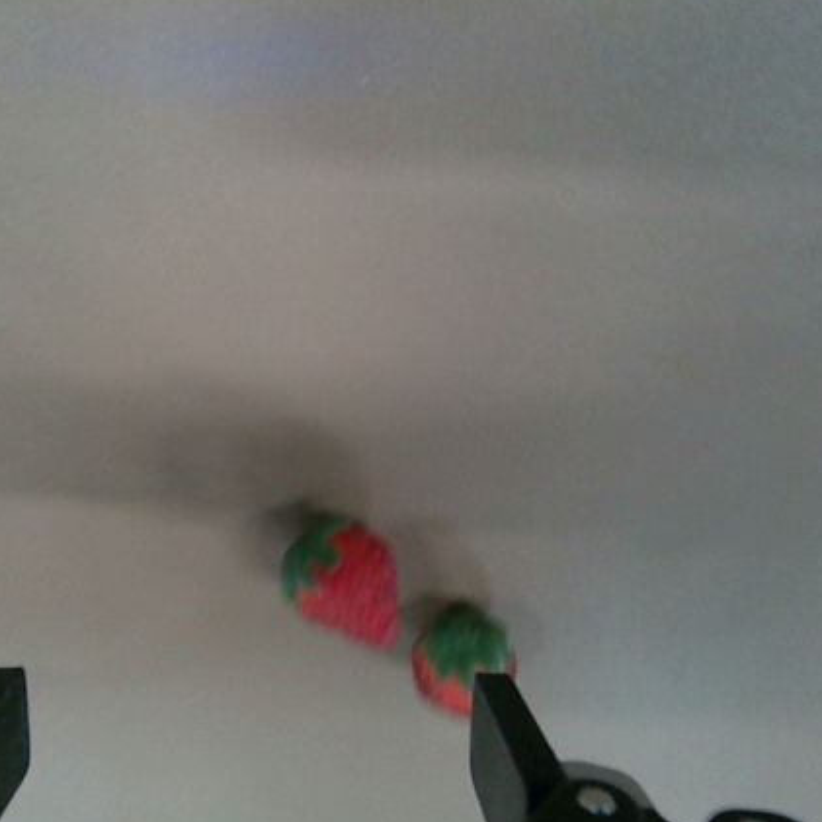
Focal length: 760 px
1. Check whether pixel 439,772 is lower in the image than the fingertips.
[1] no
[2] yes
[2] yes
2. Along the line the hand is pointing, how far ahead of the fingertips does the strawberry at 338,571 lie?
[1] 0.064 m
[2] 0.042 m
[2] 0.042 m
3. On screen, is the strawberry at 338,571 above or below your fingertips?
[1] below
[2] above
[2] above
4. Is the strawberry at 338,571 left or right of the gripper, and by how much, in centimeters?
Right 2.0 cm.
